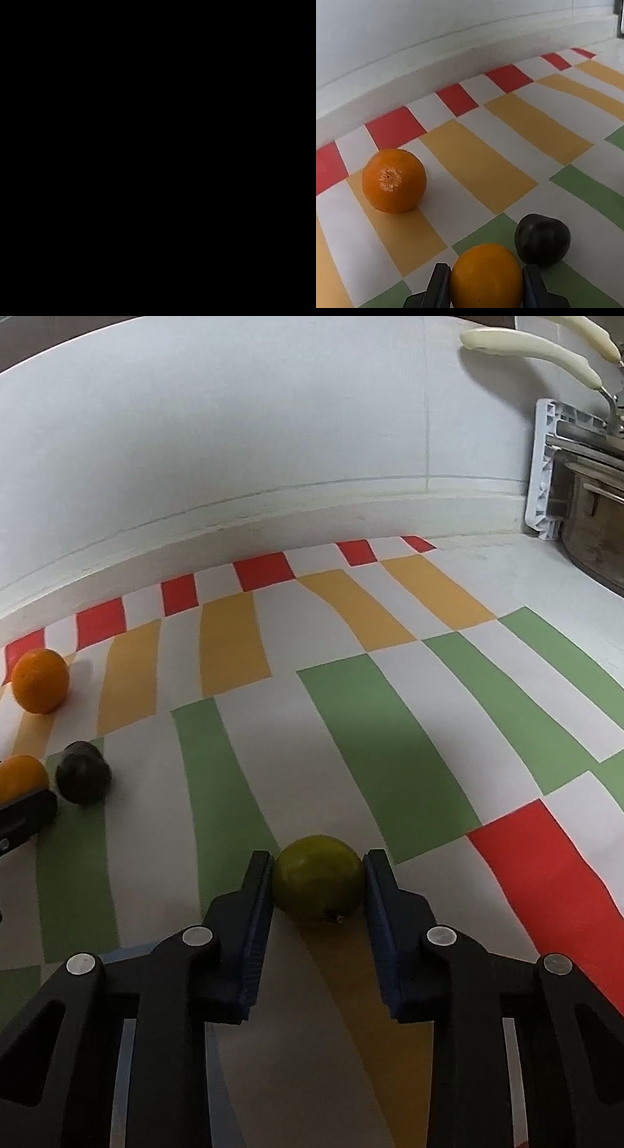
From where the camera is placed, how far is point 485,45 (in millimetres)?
288

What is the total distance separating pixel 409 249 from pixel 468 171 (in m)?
0.070

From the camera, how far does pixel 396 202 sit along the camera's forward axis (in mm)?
162

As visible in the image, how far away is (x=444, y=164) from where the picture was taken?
20.6cm

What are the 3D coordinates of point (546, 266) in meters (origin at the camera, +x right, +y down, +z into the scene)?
(0.038, 0.055, 0.126)

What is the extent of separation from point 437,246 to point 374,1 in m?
0.208

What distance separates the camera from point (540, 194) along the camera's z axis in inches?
6.76

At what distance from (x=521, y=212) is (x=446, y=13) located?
0.693 ft

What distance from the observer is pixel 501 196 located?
175mm

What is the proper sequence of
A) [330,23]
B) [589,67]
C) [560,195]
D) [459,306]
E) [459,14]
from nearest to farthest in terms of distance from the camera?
1. [459,306]
2. [560,195]
3. [330,23]
4. [459,14]
5. [589,67]

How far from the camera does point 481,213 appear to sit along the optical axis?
0.545 feet

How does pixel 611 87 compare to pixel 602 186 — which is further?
pixel 611 87

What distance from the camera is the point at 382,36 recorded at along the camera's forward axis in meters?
0.232

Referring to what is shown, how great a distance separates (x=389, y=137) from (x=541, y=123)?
0.427 ft

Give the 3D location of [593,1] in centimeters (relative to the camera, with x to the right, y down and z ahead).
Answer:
(19.4, -26.0, 38.1)

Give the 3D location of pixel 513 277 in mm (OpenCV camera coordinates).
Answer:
(17, 48, 101)

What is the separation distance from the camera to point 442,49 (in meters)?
0.271

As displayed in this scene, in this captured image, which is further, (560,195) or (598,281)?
(560,195)

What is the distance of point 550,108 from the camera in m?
0.250

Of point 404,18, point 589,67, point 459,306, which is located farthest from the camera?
point 589,67

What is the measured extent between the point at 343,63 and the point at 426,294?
210 mm

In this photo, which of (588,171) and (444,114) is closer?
(588,171)
